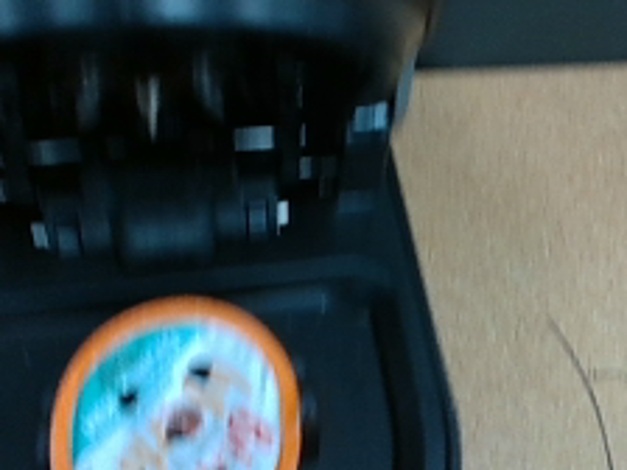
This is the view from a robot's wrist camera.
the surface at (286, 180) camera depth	0.210 meters
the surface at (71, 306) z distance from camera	0.198 meters
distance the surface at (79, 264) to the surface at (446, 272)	0.346 meters
